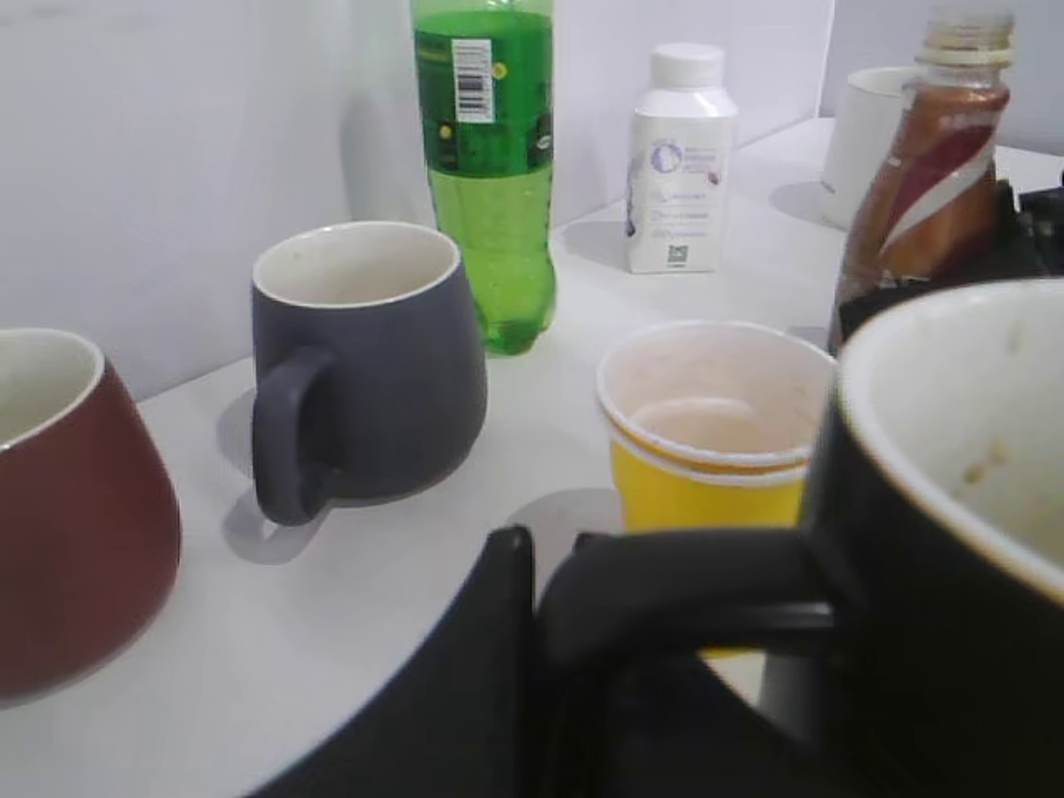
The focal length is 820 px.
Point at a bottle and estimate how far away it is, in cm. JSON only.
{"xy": [486, 50], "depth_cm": 34.4}
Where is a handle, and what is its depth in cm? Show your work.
Position in the image: (293, 486)
Edges: (293, 353), (293, 524)
Size in pixels = 524 - 353 = 171 px
Actual size ~ 5.8 cm
Depth = focal length * actual size / size in pixels = 820 * 5.8 / 171 = 27.8 cm
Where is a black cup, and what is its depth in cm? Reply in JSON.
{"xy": [906, 614], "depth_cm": 7.3}
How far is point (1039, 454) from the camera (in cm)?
12.0
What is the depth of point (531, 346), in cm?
42.4
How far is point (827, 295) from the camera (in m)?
0.467
